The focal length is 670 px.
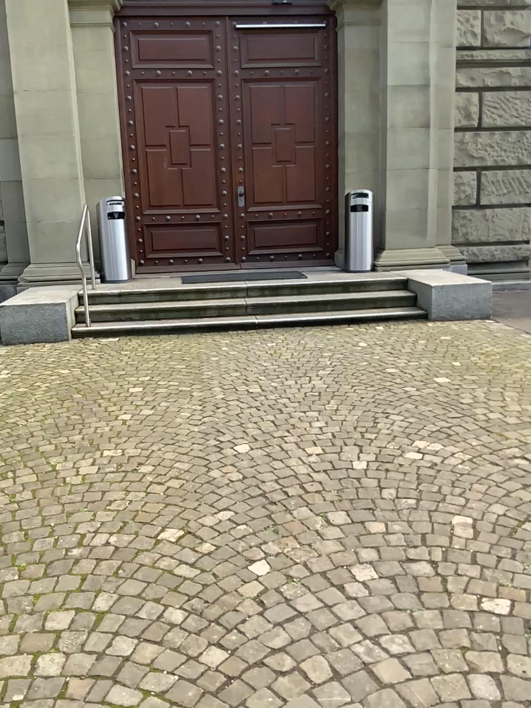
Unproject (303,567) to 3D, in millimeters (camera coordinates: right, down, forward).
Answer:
(149, 848, 2699)

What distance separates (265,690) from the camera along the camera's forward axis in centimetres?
206

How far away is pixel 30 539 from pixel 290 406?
2144 mm

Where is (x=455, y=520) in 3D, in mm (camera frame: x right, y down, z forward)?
(848, 745, 3045)

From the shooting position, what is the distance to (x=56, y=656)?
87.2 inches

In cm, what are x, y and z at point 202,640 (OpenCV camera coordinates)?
(-21, 96, 228)

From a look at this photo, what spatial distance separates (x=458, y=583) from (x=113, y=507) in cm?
159

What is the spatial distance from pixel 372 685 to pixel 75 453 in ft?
7.71

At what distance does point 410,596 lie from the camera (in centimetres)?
250

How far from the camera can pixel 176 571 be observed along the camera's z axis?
8.81 ft

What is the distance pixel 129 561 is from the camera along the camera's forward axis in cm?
276

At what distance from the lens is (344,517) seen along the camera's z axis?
3.09 meters

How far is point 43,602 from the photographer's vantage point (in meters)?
2.50

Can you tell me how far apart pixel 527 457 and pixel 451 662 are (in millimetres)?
1877

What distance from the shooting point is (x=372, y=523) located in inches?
119

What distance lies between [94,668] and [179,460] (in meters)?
1.67

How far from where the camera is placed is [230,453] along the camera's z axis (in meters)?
3.85

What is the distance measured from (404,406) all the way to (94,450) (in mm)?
2067
